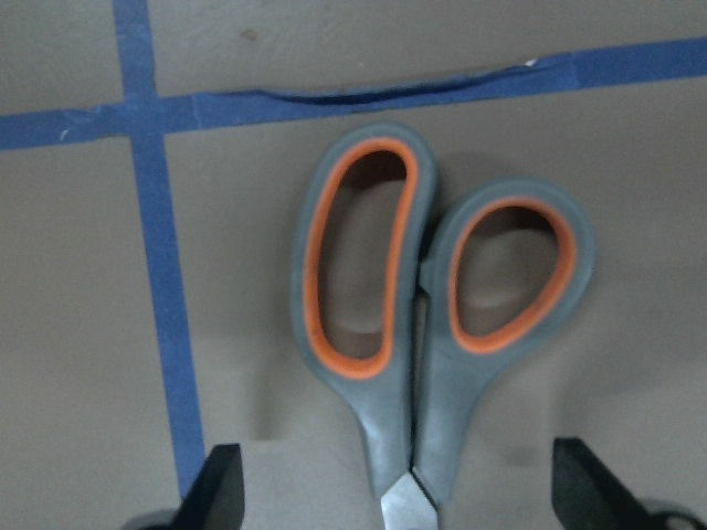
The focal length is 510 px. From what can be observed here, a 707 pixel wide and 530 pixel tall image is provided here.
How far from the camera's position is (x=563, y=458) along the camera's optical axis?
0.14 meters

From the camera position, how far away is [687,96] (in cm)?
13.5

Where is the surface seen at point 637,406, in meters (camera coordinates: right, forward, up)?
(0.081, 0.147, -0.040)

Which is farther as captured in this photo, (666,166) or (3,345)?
(3,345)

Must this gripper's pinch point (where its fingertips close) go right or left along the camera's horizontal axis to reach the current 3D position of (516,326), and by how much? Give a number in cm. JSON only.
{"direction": "right", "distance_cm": 3.2}

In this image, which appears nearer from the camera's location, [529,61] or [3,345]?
[529,61]

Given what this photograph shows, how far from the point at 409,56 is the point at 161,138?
7.3 centimetres

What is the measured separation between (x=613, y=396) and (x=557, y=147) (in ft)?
0.24

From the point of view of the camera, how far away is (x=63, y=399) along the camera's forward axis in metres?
0.16

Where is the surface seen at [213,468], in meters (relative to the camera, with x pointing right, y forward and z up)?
(-0.036, 0.130, -0.051)

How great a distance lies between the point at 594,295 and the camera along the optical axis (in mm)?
144

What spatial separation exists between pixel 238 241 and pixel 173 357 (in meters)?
0.04

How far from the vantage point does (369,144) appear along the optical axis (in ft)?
0.45

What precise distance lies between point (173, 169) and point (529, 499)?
0.470 ft

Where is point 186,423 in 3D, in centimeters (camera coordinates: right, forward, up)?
(-5.2, 15.8, -4.8)

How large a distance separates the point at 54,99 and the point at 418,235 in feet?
0.36

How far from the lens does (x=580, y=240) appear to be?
0.443 ft

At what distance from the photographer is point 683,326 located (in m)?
0.14

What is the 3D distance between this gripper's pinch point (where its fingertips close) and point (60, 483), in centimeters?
10.7

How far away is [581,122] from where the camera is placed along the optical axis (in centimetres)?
13.8

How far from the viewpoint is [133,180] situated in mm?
149

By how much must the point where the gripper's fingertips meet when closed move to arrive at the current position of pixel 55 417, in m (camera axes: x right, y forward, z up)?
(-0.106, 0.000, 0.010)

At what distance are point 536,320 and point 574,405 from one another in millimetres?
32

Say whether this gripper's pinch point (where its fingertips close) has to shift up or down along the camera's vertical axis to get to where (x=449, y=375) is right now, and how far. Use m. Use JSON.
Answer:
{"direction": "up", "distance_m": 0.028}
